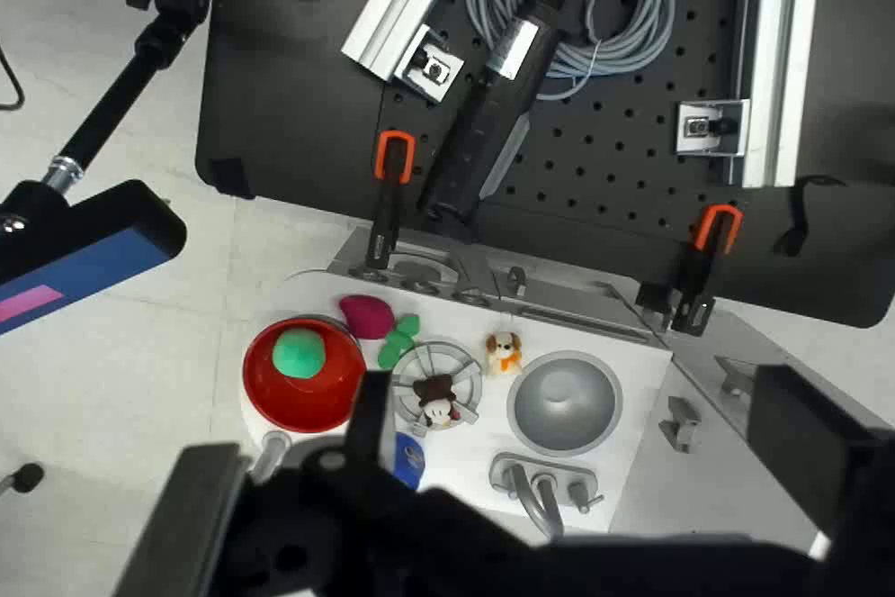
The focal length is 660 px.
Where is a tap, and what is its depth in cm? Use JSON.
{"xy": [531, 501], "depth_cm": 91.2}
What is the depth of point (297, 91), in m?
0.515
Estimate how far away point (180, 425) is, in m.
1.507
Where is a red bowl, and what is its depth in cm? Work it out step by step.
Position in the image: (302, 403)
Edge pixels: (284, 427), (318, 319)
Size in the image = √((318 − 284)² + (427 − 319)²) = 113 px
True size ≈ 15.7 cm
Distance from the camera = focal length × true size / size in the image = 660 × 15.7 / 113 = 91.7 cm
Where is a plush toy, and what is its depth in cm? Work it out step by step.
Position in the image: (431, 388)
Edge pixels: (431, 376), (441, 426)
Size in the image = √((441 − 431)² + (426 − 376)²) = 51 px
True size ≈ 7.0 cm
Distance from the camera = focal length × true size / size in the image = 660 × 7.0 / 51 = 90.6 cm
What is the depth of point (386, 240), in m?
0.534
